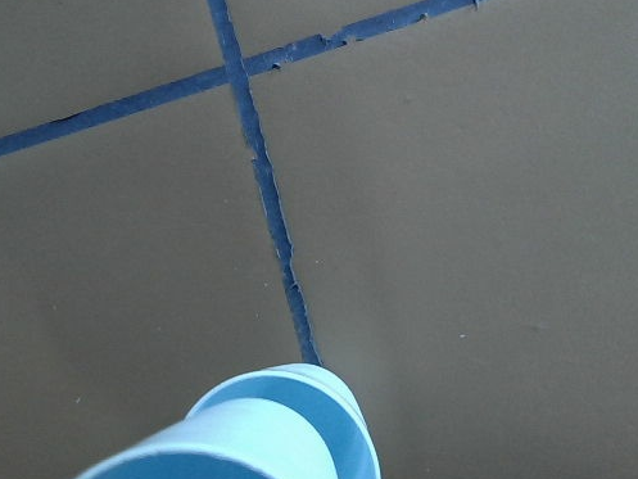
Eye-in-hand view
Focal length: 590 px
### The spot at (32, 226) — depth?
~31.3 cm

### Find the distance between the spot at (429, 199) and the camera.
~29.4 cm

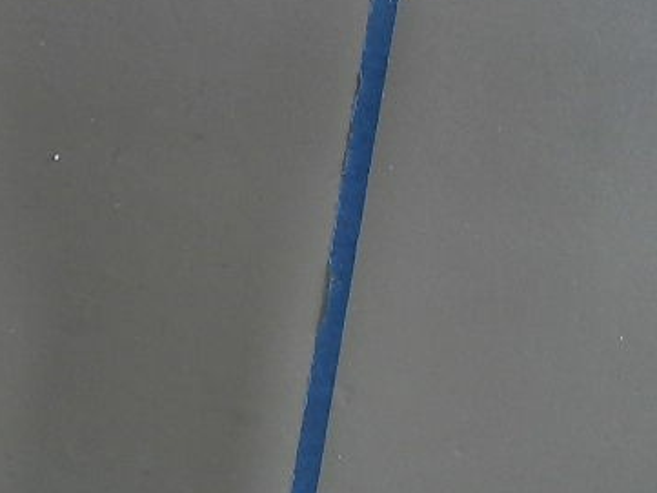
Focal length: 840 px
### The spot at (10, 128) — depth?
~32.5 cm

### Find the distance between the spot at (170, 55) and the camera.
~31.6 cm

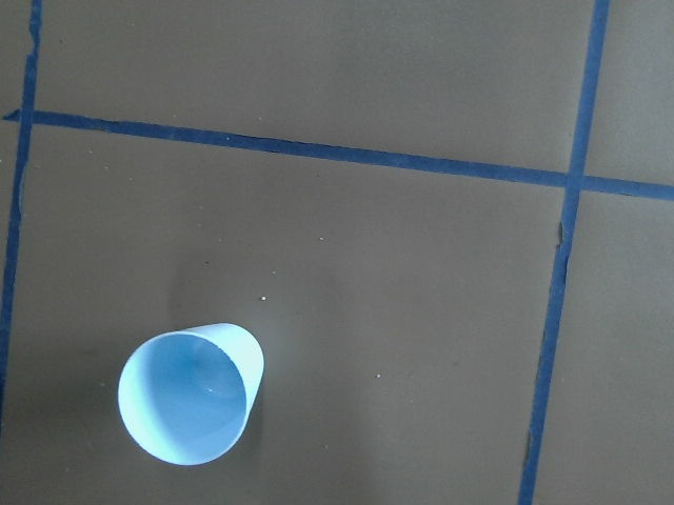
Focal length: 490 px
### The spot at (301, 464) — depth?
~35.8 cm

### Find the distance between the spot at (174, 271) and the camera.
~35.9 cm

